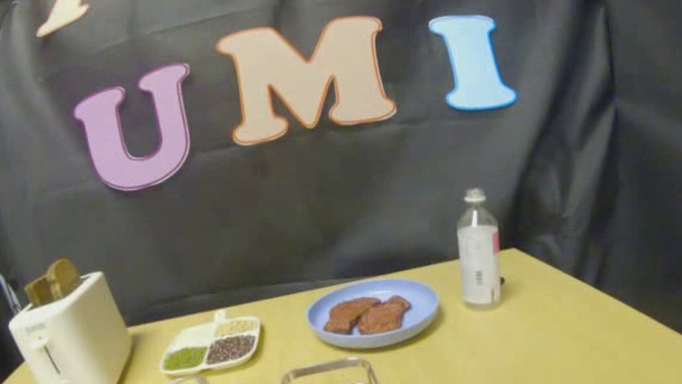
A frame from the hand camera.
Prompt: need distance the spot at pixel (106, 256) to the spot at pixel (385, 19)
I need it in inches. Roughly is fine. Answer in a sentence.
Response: A string stretched from the spot at pixel (106, 256) to the spot at pixel (385, 19) would measure 37 in.

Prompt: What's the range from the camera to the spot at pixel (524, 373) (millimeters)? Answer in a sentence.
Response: The distance between the lens and the spot at pixel (524, 373) is 358 mm.

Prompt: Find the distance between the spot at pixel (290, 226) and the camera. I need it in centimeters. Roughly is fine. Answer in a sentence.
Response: Seen from the camera, the spot at pixel (290, 226) lies at a depth of 91 cm.

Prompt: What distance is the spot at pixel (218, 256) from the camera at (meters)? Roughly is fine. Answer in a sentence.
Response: The z-distance from the camera to the spot at pixel (218, 256) is 0.89 m.

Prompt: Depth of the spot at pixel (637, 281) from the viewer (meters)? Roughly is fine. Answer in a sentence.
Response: The spot at pixel (637, 281) appears at a camera distance of 0.83 m.

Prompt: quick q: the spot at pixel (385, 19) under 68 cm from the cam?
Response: No

